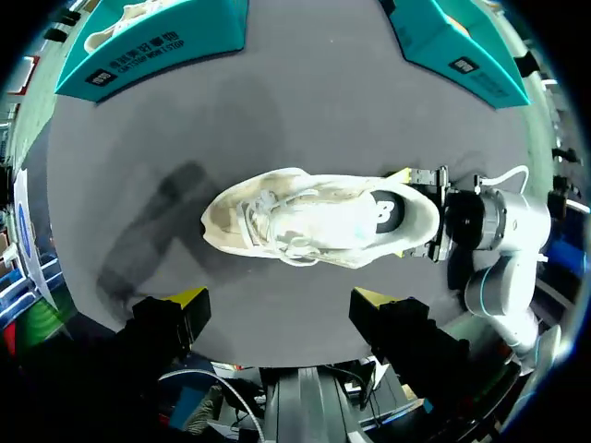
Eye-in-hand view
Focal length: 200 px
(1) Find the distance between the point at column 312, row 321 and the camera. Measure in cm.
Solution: I'd estimate 32.3 cm.
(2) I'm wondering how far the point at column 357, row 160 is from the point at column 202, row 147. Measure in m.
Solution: It comes to 0.228 m.
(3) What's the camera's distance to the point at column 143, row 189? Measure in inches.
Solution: Its depth is about 10.3 in.
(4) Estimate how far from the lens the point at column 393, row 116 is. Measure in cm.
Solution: 24.7 cm or so.
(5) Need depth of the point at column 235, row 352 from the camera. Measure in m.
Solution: That's 0.339 m.
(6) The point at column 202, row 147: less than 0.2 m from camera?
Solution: No.
